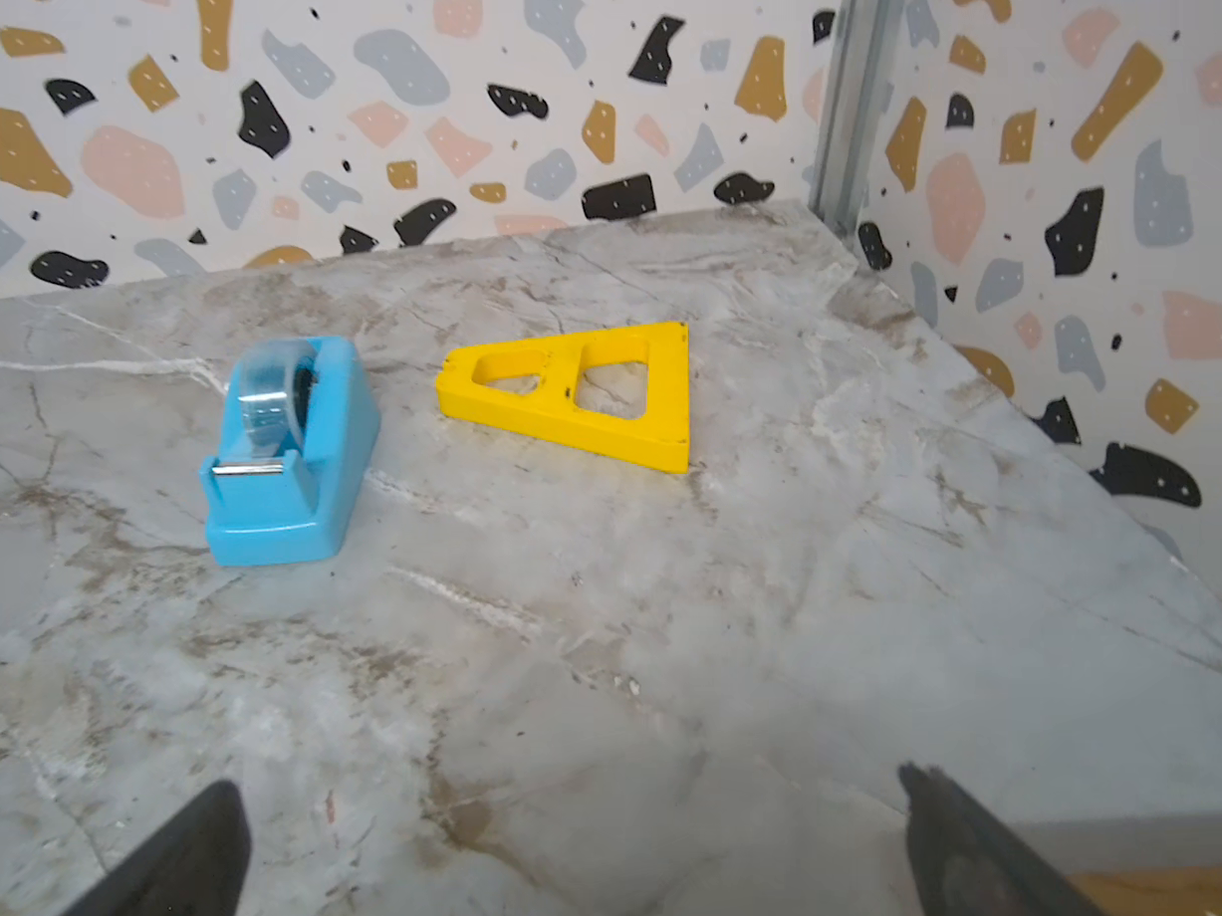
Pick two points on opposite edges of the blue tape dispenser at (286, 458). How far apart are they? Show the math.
Actual span ≈ 9.9 cm
Edges: (253, 565), (326, 336)
Span in pixels = √((326 − 253)² + (565 − 336)²) = 240 px
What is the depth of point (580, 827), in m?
0.194
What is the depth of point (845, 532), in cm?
27.1
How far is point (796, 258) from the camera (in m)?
0.440
